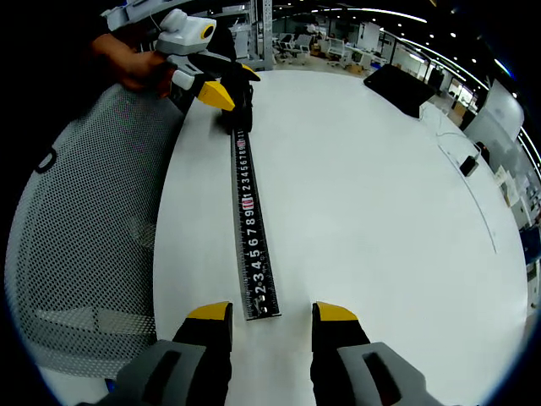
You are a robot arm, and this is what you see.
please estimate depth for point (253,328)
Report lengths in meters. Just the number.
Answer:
0.125
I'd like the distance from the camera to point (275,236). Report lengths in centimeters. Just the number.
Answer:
16.7
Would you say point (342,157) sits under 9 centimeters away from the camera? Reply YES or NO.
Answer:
NO
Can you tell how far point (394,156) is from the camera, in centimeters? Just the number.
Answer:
23.2
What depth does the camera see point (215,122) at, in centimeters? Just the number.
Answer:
26.9
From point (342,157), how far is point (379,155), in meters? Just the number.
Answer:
0.073
